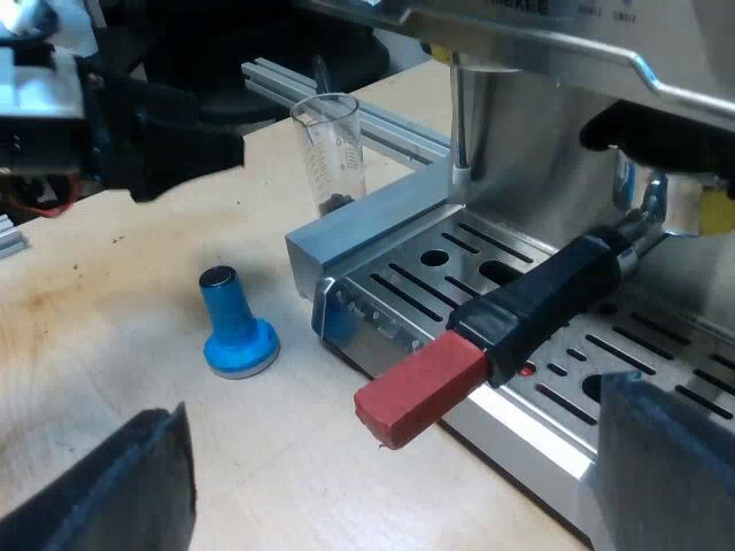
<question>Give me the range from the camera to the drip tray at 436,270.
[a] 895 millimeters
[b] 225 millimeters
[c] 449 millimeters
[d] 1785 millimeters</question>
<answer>[c]</answer>
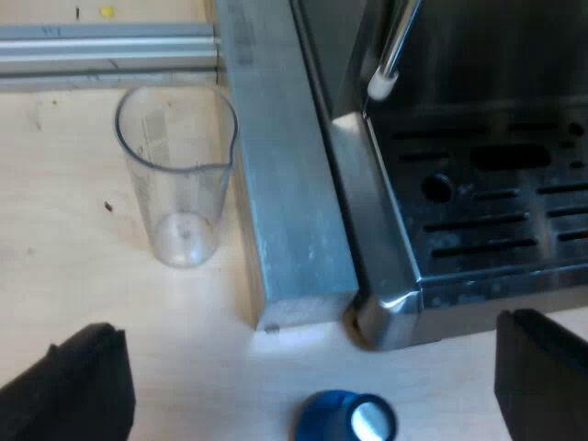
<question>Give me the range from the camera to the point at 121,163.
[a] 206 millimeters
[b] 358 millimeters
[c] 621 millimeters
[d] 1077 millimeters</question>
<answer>[b]</answer>
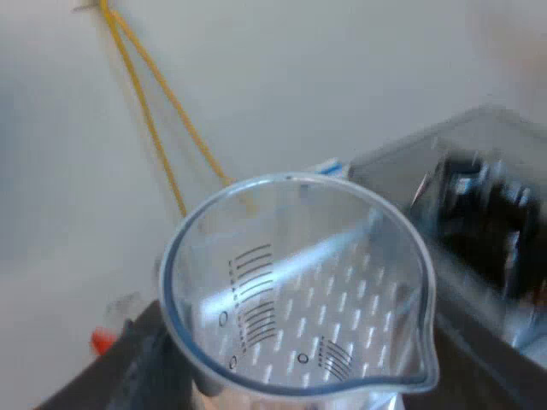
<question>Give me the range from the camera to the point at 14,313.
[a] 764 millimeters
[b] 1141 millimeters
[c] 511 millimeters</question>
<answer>[b]</answer>
